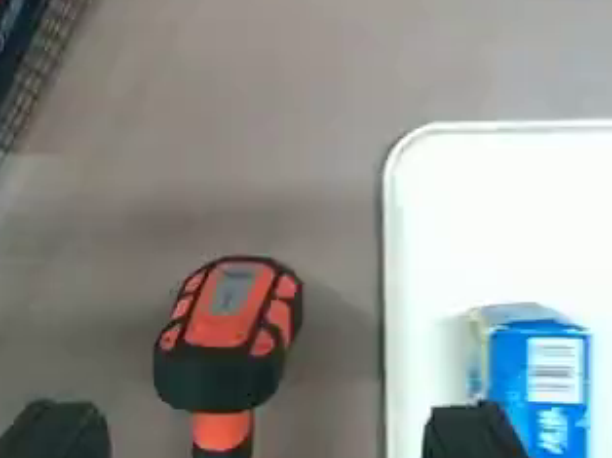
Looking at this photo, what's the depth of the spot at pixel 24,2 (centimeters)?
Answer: 44 cm
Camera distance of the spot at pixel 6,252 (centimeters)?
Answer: 50 cm
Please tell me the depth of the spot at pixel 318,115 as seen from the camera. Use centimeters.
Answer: 46 cm
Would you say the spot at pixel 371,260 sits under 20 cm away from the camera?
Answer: no
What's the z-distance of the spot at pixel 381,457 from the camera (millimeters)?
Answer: 468 mm
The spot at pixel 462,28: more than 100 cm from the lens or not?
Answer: no
